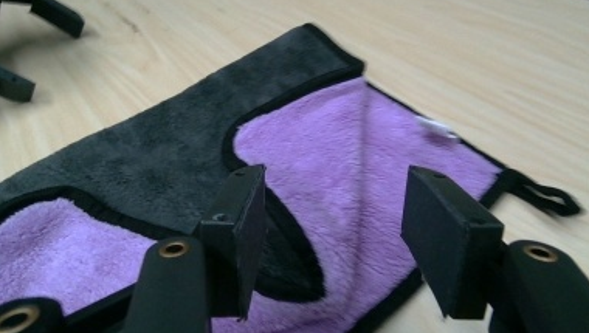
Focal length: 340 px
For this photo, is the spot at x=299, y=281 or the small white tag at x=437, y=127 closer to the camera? spot at x=299, y=281
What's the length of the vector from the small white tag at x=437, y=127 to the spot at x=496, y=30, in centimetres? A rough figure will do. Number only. 16
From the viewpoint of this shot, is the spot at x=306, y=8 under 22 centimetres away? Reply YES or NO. NO
